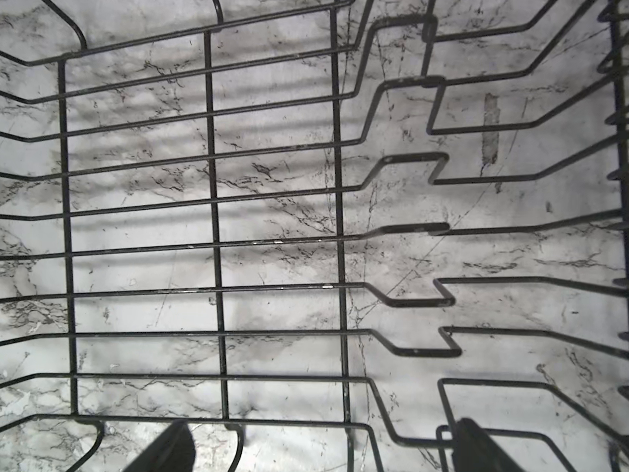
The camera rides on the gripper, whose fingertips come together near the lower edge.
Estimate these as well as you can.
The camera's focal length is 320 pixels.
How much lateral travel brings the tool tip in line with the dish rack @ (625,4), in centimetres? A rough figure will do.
Right 17 cm
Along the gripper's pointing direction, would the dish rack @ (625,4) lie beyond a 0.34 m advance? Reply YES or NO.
NO
